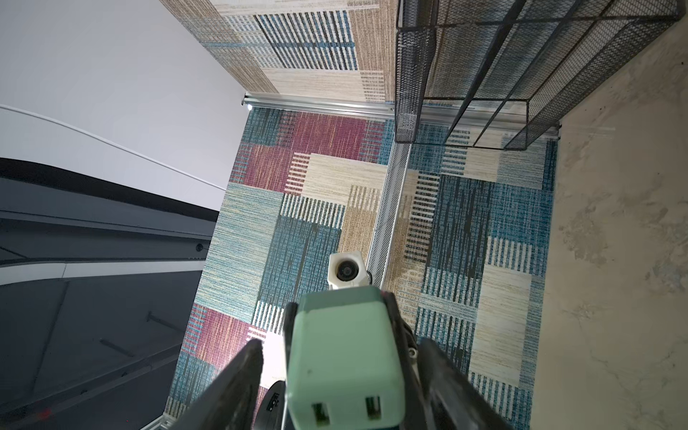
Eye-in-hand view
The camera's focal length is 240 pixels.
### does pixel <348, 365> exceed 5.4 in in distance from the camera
no

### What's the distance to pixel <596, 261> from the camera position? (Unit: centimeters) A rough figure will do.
Seen from the camera, pixel <596, 261> lies at a depth of 41 cm.

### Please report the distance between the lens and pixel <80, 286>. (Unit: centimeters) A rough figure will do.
Pixel <80, 286> lies at roughly 192 cm from the camera.

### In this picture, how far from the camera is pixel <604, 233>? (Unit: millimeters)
Measured from the camera, pixel <604, 233> is 401 mm away.

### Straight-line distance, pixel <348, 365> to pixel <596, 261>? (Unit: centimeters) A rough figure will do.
Pixel <348, 365> and pixel <596, 261> are 54 cm apart.

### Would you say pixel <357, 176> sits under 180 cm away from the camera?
yes

